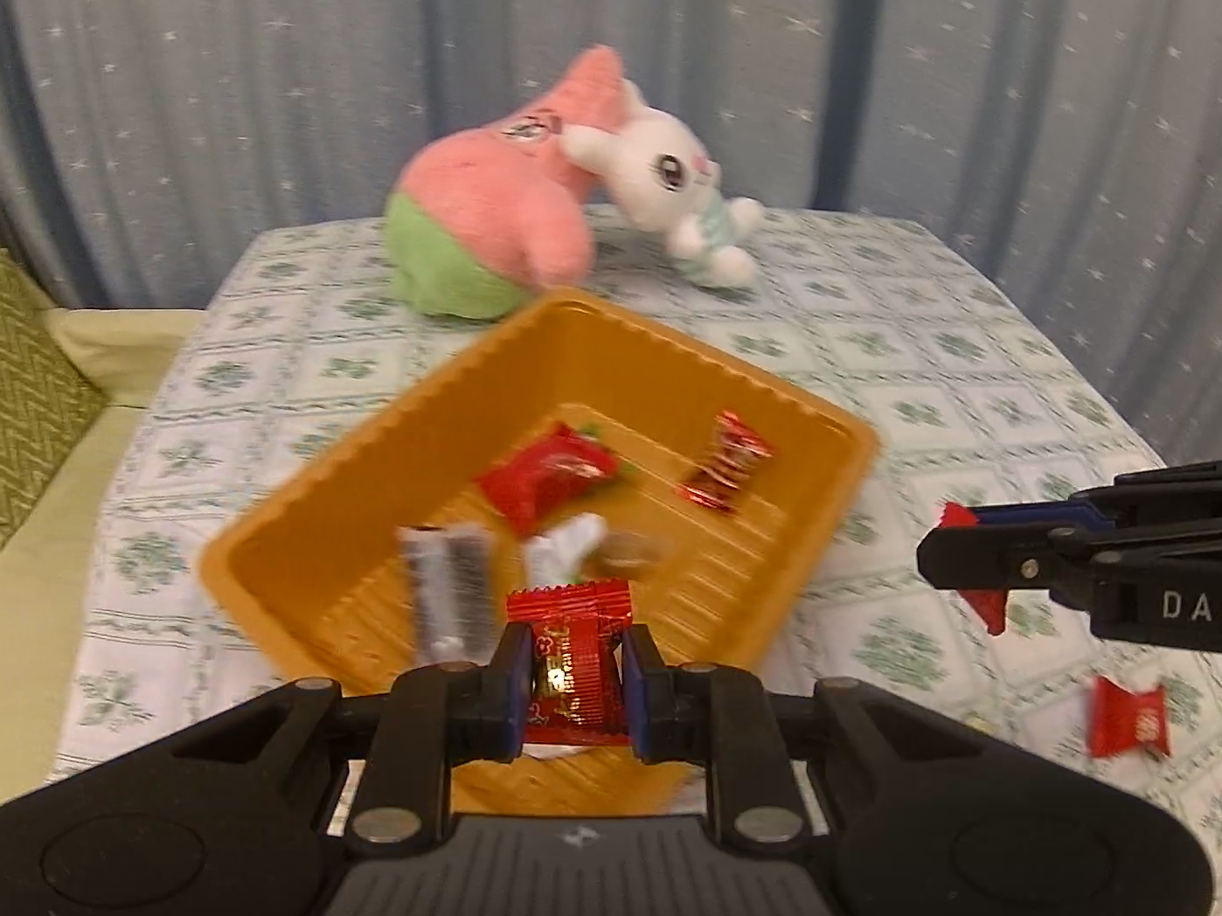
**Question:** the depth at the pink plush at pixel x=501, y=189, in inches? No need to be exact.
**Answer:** around 16 inches

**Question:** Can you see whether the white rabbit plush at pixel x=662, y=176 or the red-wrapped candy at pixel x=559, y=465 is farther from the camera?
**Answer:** the white rabbit plush

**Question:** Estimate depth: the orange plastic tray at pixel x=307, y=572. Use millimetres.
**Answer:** around 291 millimetres

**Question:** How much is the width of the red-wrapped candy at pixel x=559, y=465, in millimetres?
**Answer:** around 36 millimetres

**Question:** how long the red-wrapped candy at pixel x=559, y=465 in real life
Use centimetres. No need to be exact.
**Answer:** around 7 centimetres

